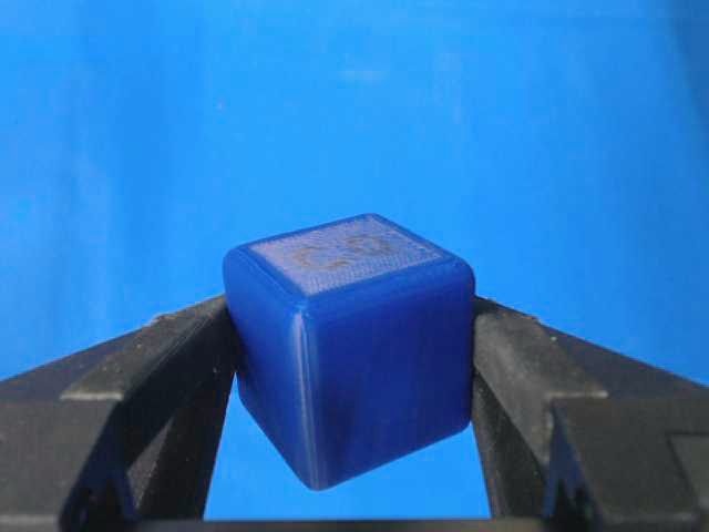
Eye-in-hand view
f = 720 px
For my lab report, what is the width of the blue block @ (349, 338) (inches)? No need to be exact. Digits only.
2
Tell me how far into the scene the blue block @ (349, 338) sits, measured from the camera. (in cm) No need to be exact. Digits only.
12
